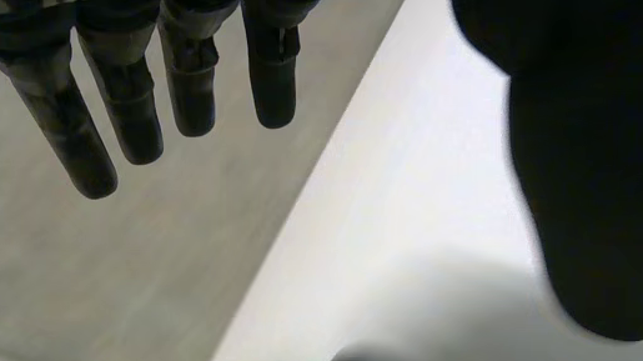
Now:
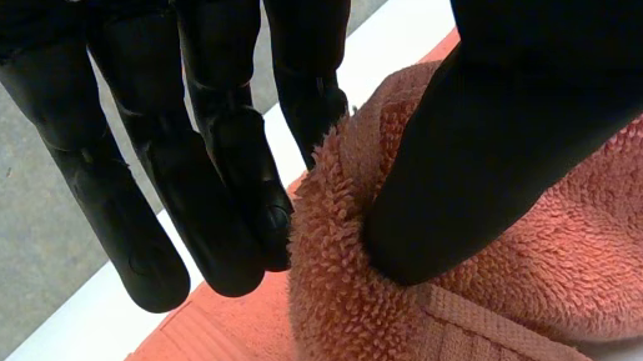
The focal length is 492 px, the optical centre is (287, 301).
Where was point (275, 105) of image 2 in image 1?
[395, 17]
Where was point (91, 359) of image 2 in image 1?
[313, 311]
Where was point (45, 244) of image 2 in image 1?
[226, 228]
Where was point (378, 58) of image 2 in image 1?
out of view
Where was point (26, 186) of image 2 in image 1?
[198, 181]
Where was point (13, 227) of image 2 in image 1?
[197, 222]
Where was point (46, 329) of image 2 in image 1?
[250, 302]
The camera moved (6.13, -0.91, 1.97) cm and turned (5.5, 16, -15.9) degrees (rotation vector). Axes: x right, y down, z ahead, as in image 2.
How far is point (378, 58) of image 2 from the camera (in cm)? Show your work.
In image 1: out of view, so can't triangulate
Depth by eye ≈ 52.4 cm
